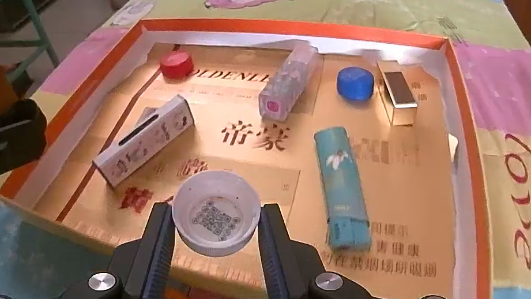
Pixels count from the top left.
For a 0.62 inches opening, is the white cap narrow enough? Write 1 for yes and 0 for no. 0
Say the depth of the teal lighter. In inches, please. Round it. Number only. 7
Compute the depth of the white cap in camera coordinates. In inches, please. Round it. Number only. 5
